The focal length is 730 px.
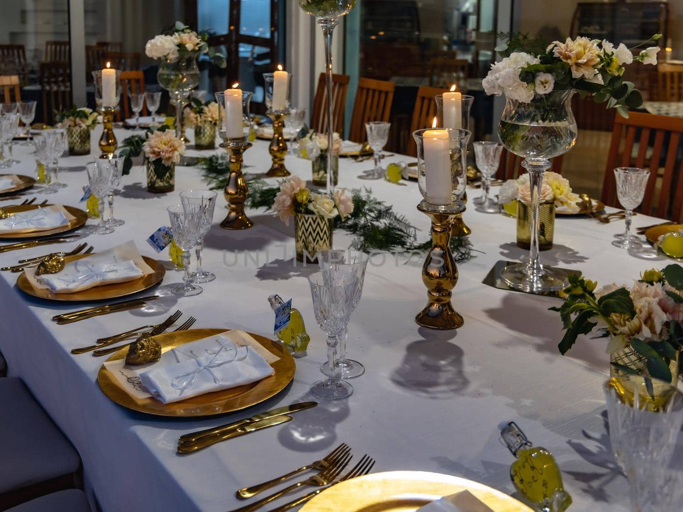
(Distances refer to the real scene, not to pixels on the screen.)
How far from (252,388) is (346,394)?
0.14 m

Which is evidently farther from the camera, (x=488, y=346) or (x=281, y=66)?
(x=281, y=66)

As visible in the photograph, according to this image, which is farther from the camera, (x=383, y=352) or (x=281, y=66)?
(x=281, y=66)

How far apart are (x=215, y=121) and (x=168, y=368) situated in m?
2.18

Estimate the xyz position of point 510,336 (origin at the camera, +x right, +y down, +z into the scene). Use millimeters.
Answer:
(311, 148, 1344)

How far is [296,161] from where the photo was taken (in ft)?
9.69

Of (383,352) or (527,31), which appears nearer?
(383,352)

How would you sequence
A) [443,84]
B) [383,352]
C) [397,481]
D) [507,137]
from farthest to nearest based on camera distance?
1. [443,84]
2. [507,137]
3. [383,352]
4. [397,481]

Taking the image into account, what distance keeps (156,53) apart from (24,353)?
1.66 meters

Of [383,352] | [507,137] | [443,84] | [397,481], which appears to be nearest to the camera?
[397,481]

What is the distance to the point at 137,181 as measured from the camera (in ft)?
8.47

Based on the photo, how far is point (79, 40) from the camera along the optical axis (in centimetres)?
495

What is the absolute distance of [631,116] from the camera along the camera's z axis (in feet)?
8.00

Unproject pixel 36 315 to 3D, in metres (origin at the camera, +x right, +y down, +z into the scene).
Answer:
(-0.59, 0.12, 1.39)

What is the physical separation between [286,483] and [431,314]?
57cm

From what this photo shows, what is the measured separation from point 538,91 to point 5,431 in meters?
1.26

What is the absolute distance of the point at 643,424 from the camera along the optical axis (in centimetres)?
69

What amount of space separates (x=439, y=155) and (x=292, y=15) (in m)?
4.62

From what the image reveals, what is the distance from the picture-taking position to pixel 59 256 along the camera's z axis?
159 cm

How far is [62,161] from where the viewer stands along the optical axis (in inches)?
113

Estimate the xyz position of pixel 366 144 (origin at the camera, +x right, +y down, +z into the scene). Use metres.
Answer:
(0.11, -0.47, 3.04)

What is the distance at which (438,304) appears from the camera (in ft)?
4.53

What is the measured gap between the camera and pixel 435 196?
52.3 inches
